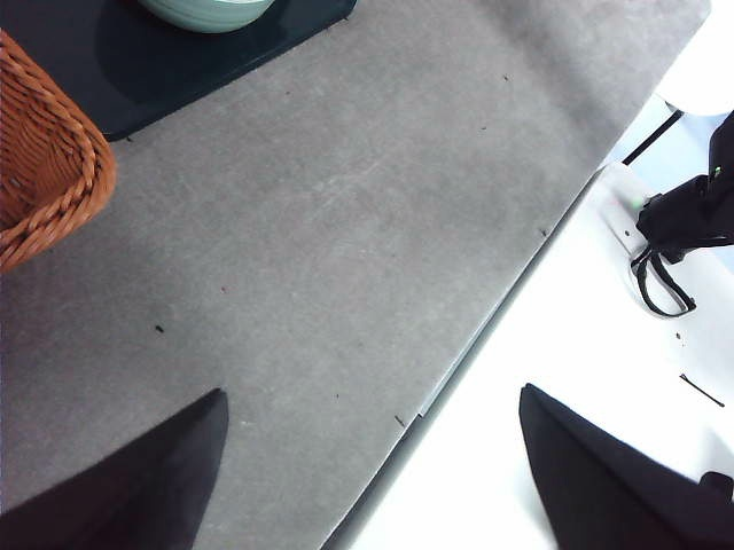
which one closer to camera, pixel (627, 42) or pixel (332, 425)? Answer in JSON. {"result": "pixel (332, 425)"}
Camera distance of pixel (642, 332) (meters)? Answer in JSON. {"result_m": 0.468}
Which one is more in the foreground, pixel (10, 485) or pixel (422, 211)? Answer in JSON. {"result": "pixel (10, 485)"}
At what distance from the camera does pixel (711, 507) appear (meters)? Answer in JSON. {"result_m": 0.073}
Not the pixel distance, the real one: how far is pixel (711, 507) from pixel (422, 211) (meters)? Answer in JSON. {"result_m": 0.345}
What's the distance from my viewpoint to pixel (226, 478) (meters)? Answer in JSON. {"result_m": 0.285}
